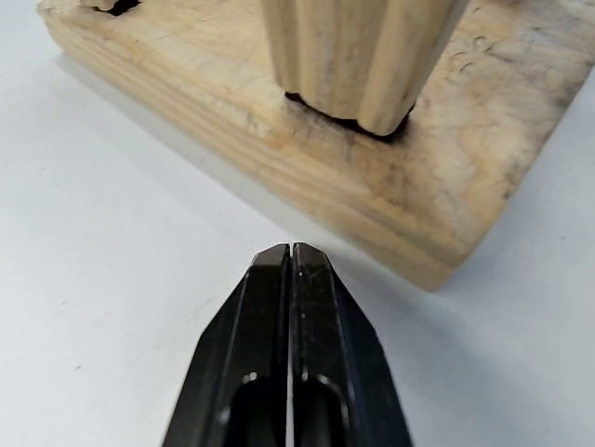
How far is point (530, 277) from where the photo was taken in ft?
0.30

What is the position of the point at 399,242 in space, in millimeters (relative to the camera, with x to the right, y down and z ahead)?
(30, 1, 84)

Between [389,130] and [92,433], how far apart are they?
0.405 feet

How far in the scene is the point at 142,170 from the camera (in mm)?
121

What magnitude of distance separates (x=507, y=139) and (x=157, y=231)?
0.12m

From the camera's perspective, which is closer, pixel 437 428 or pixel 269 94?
pixel 437 428

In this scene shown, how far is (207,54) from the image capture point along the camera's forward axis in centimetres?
11.6

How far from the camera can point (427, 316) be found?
8.8 centimetres

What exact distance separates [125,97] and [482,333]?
185mm

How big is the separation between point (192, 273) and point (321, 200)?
5.3 centimetres

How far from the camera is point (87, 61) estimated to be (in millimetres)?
151

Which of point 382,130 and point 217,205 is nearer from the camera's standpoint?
point 382,130

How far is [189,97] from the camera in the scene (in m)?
0.11

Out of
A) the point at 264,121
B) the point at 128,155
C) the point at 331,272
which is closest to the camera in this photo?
the point at 331,272

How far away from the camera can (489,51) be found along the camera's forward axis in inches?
3.93

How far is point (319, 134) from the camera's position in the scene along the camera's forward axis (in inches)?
3.55

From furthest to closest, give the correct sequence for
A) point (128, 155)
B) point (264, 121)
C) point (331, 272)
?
point (128, 155) → point (264, 121) → point (331, 272)

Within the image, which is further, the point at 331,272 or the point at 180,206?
the point at 180,206

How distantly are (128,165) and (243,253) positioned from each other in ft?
0.22

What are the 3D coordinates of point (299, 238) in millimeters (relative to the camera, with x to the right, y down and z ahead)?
(1, 0, 103)

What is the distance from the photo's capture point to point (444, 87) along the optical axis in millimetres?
92

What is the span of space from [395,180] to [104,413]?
10.9 centimetres

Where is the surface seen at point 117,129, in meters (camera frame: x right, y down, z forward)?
(-0.085, -0.051, 0.133)
